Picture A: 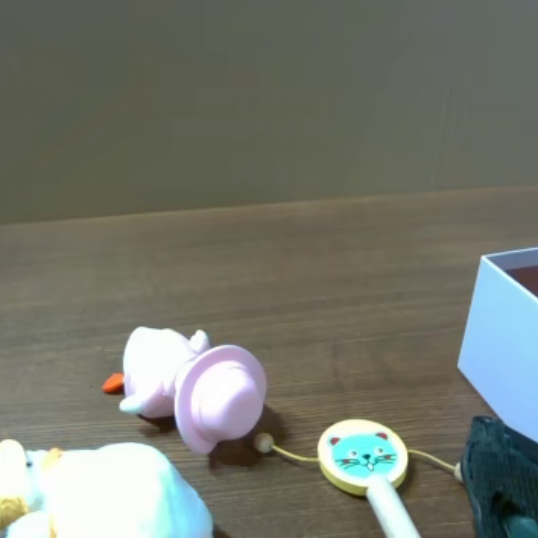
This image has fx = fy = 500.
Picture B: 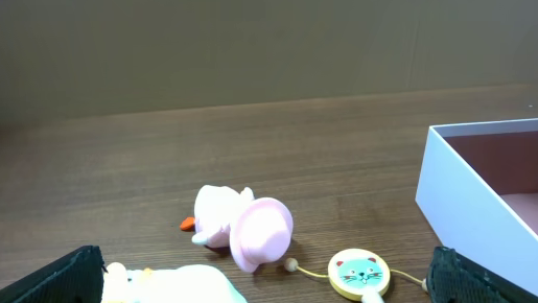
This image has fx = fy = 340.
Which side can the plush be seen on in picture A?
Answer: Left.
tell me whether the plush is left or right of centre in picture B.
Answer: Left.
